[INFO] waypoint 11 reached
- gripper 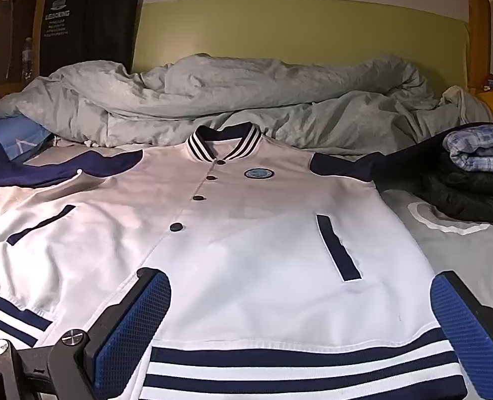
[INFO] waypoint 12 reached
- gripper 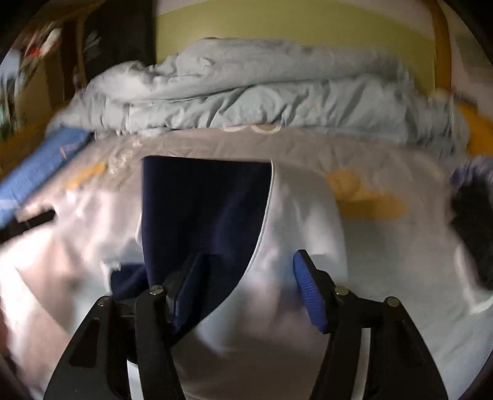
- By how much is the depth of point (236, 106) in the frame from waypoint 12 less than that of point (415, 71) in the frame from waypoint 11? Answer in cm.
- 51.7 cm
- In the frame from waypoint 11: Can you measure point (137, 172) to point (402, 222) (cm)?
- 55.8 cm
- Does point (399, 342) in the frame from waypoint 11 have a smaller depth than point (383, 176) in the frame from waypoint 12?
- yes
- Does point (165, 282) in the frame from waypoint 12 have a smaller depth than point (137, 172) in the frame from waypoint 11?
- yes
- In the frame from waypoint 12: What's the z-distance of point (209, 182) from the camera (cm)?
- 13.5 cm
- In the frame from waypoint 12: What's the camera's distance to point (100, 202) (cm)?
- 19.6 cm
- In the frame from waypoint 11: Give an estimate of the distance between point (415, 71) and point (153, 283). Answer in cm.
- 117.1 cm
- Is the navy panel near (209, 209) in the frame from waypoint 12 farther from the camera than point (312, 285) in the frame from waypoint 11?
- no
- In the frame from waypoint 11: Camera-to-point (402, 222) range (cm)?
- 35.9 cm
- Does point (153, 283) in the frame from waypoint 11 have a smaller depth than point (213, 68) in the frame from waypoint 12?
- yes
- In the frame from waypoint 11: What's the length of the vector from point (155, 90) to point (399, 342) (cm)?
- 91.6 cm
